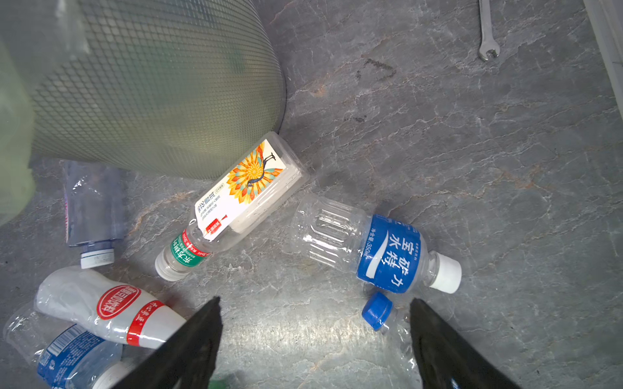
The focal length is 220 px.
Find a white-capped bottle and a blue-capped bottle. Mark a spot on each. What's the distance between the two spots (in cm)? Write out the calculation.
White-capped bottle: pixel (374, 249), depth ≈ 19.6 cm
Blue-capped bottle: pixel (377, 310), depth ≈ 21.3 cm
Gap in the image plane ≈ 6.1 cm
Depth gap = 21.3 - 19.6 = 1.7 cm
Total distance = √(gap in the image plane² + depth gap²) = √(6.1² + 1.7²) = 6.3 cm
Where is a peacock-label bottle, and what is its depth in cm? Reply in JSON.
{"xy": [242, 198], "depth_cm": 22.6}
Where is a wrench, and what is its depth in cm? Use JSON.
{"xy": [487, 33], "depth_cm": 26.0}
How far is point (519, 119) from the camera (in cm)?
24.5
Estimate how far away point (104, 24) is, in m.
0.10
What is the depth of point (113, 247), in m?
0.31
